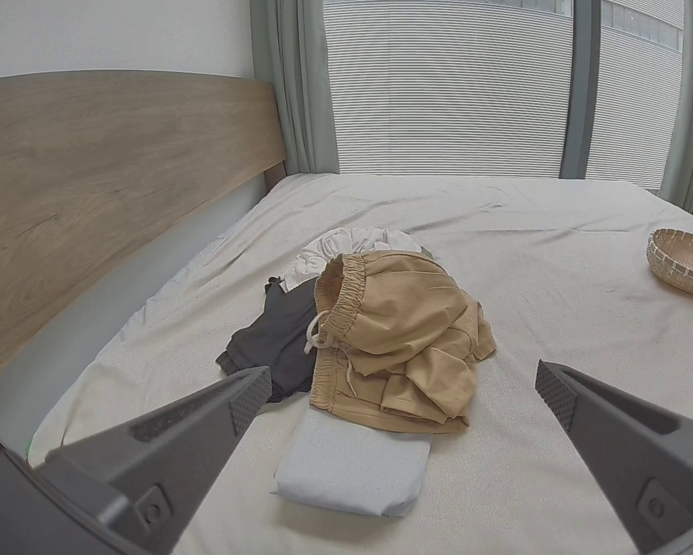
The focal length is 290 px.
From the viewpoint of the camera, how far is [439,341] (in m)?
0.36

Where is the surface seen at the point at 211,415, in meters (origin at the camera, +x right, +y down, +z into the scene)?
(-0.037, 0.038, 0.073)

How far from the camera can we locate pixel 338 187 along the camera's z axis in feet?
3.88

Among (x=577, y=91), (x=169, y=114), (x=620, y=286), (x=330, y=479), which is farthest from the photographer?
(x=577, y=91)

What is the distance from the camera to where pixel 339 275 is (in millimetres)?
405

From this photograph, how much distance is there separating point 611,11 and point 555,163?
0.94 m

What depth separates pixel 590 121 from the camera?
1.02 m

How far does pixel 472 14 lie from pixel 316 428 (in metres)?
1.71

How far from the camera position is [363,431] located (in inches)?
12.94

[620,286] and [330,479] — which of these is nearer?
[330,479]

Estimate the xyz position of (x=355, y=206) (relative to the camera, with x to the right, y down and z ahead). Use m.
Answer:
(0.028, -0.244, 0.981)

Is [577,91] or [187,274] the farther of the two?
[577,91]

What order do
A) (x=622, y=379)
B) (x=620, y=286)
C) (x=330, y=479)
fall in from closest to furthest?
(x=330, y=479) → (x=622, y=379) → (x=620, y=286)

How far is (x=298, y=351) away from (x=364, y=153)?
49.99 inches

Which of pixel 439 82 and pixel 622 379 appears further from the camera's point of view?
pixel 439 82

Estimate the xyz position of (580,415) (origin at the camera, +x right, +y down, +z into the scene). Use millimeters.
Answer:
(64, 43, 63)

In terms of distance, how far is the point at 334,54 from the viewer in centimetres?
118.8

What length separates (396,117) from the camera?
1.30m

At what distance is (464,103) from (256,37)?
109.4 centimetres

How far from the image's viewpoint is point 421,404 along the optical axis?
0.33m

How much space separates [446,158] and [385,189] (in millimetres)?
511

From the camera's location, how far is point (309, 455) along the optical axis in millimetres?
294

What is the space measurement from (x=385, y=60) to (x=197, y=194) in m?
1.10
